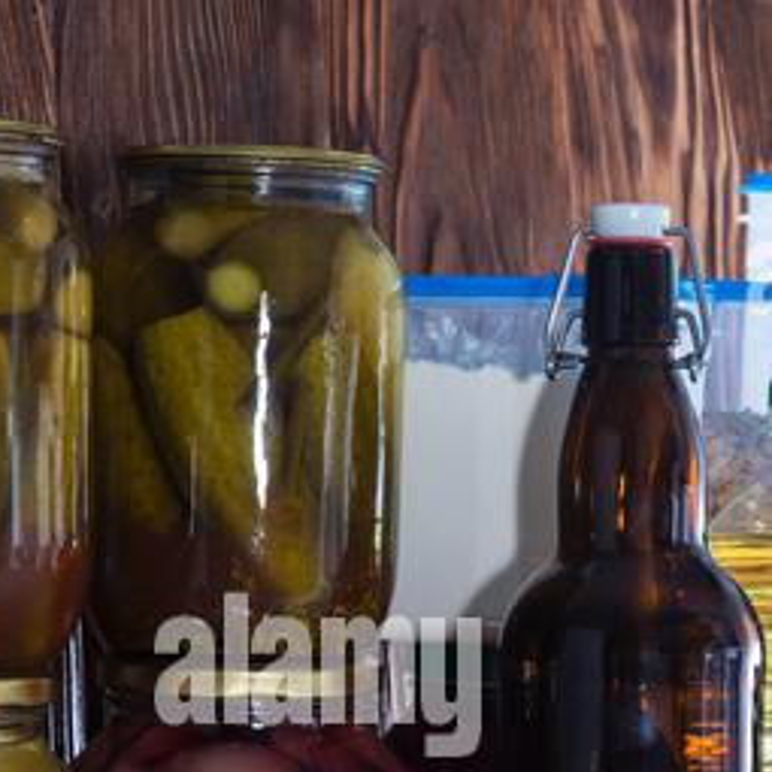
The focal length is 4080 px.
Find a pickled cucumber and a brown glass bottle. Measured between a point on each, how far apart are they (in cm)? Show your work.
Pickled cucumber: pixel (370, 410), depth ≈ 147.4 cm
Brown glass bottle: pixel (643, 676), depth ≈ 142.3 cm
Gap across the image ≈ 13.5 cm
Depth gap = 147.4 - 142.3 = 5.1 cm
Straight-line distance = √(gap across the image² + depth gap²) = √(13.5² + 5.1²) = 14.4 cm
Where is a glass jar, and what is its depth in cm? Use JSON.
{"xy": [246, 392], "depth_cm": 144.5}
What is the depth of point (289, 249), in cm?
144.6
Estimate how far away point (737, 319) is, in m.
1.628
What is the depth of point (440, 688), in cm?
158.8
